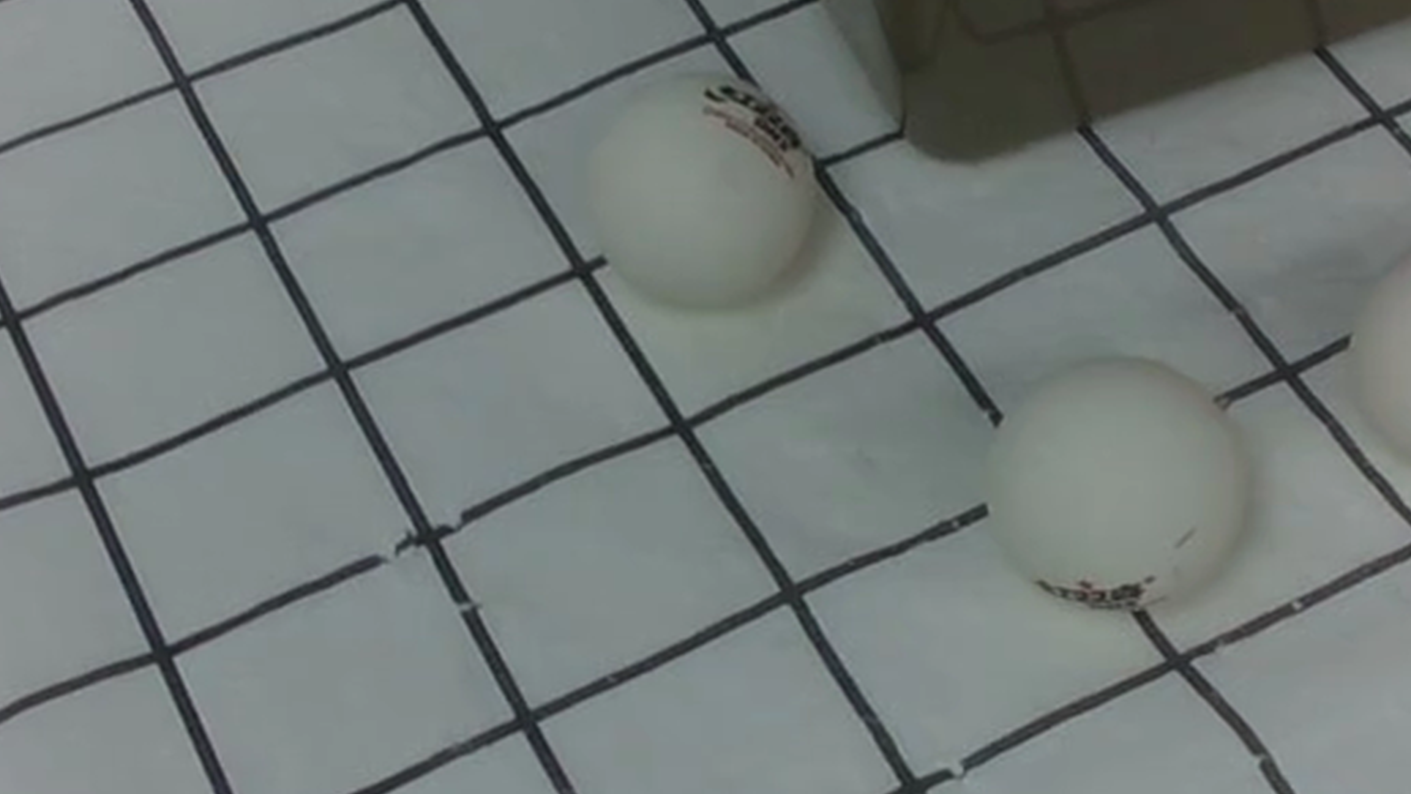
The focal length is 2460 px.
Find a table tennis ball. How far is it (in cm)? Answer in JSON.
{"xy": [1117, 454], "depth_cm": 37.8}
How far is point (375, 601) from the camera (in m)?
0.41
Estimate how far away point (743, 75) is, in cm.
47.2
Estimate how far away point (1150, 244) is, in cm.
44.1
